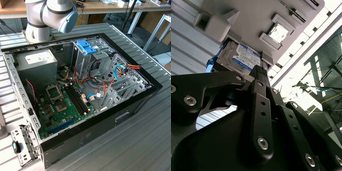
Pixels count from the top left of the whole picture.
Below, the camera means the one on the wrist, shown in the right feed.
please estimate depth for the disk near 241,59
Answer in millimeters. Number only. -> 264
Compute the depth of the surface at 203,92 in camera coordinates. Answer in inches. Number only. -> 3.2
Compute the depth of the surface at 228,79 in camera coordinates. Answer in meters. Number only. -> 0.104
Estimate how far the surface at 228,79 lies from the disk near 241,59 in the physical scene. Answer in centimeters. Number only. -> 16.7
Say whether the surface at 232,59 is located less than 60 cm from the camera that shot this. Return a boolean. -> true
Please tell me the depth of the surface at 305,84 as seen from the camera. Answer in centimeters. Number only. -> 137.5
